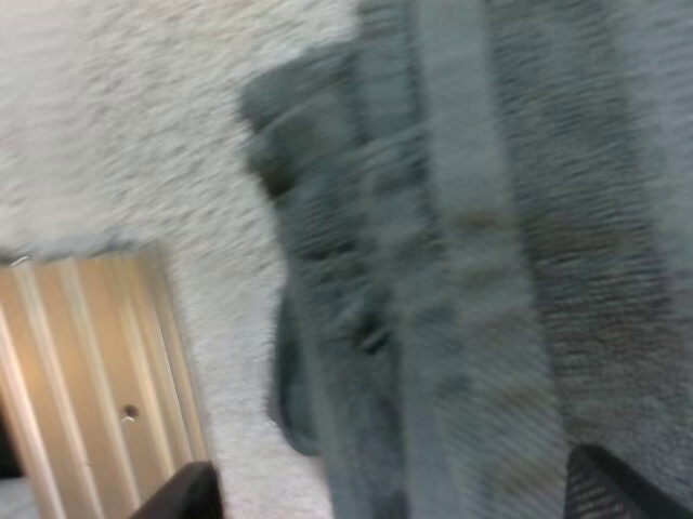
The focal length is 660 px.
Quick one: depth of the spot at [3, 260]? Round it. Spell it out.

nine inches

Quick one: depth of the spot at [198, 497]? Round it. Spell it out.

five inches

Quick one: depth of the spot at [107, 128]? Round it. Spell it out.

eight inches

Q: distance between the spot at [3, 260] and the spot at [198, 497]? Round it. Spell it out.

six inches

